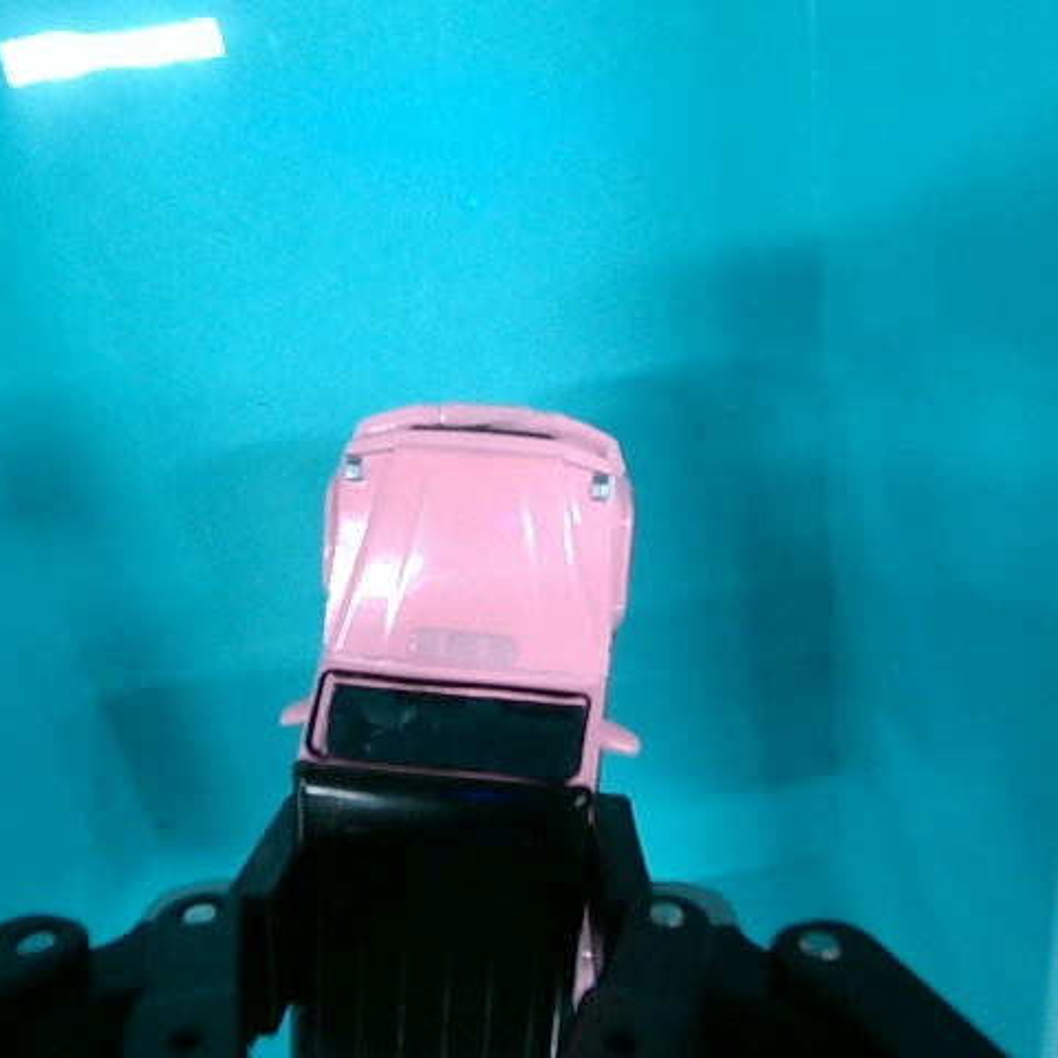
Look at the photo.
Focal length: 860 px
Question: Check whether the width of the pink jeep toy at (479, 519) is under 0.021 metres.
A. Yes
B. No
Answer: B.

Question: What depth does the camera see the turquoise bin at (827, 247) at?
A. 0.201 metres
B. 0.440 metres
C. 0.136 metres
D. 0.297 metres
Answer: A.

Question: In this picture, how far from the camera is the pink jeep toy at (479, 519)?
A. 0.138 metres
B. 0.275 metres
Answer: A.

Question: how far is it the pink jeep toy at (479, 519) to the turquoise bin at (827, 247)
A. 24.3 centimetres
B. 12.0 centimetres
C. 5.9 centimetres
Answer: B.

